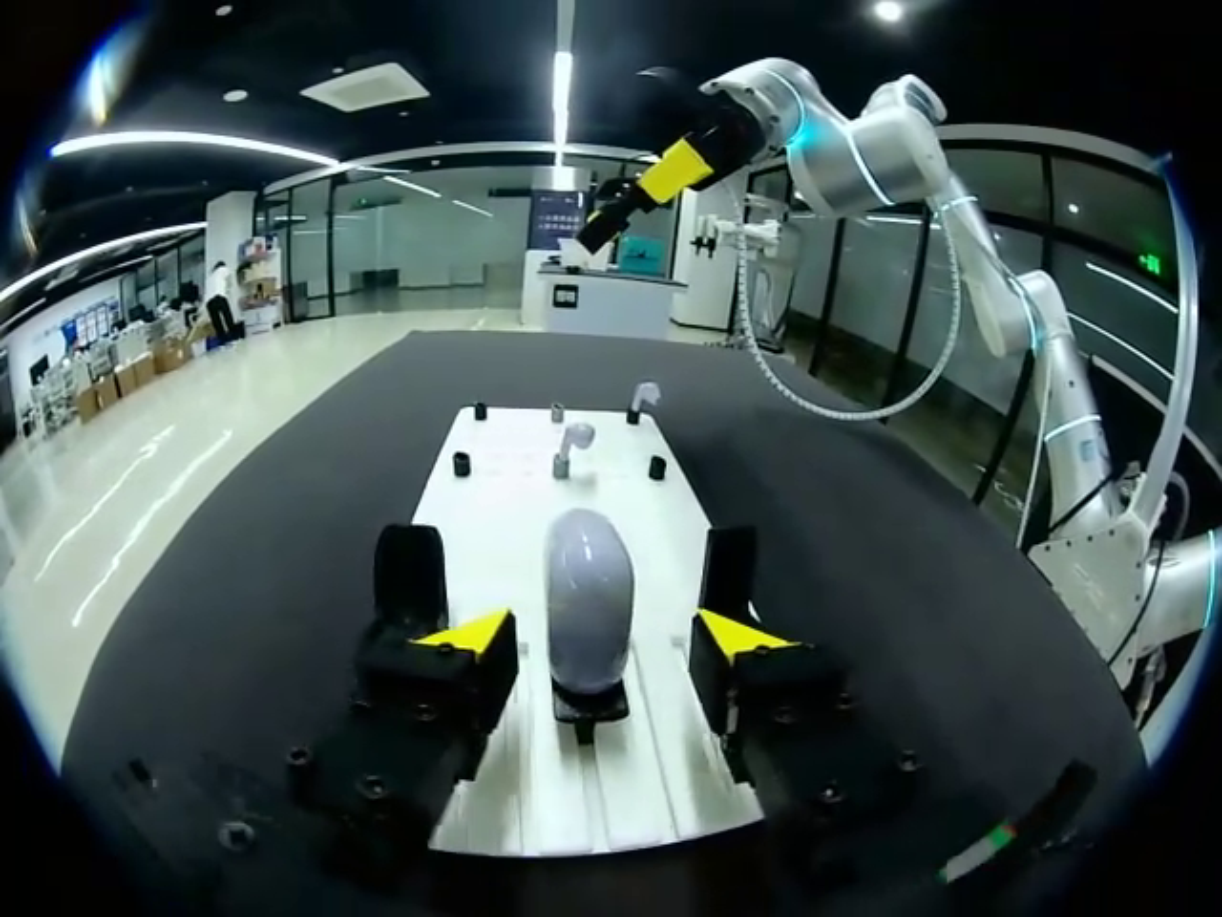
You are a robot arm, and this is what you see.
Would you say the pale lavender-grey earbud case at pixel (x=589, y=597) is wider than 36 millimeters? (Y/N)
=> N
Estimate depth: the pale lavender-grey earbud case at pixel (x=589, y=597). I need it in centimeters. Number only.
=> 8.9
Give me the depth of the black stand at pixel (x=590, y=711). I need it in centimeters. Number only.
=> 9.5
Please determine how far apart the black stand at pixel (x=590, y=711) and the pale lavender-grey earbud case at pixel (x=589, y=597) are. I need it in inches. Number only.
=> 1.5
